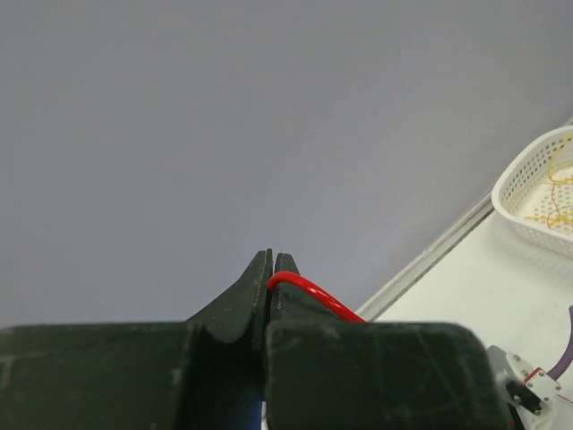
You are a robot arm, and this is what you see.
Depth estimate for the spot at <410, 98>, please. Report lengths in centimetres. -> approximately 54.4 centimetres
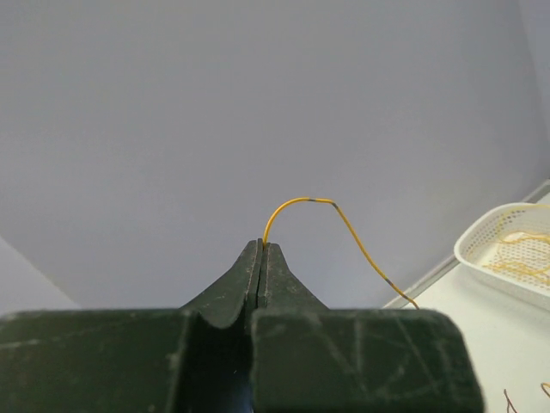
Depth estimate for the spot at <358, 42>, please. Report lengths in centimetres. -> approximately 68.4 centimetres
